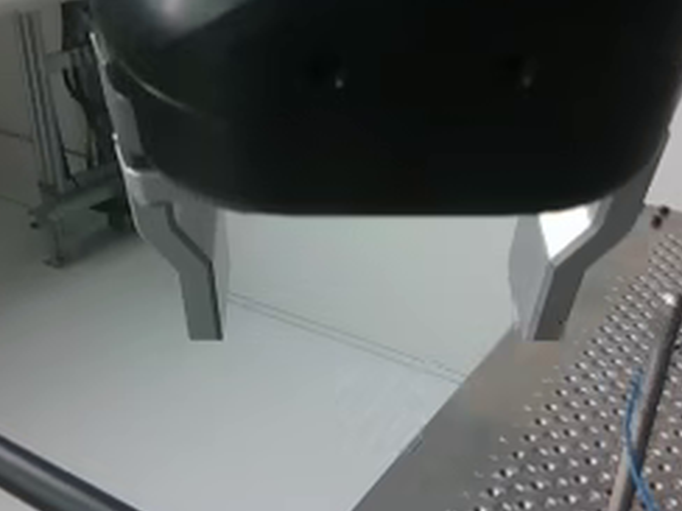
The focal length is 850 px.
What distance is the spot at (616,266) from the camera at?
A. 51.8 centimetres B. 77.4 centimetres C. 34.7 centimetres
B.
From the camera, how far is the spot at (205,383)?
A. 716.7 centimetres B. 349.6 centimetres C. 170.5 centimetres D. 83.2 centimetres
C.
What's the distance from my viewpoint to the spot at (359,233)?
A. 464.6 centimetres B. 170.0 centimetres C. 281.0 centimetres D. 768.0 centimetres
B.
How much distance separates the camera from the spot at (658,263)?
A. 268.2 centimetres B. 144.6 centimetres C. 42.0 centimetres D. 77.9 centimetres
D.
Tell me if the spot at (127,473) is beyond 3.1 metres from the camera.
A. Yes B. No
B.
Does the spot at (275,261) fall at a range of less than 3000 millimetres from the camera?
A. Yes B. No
A.
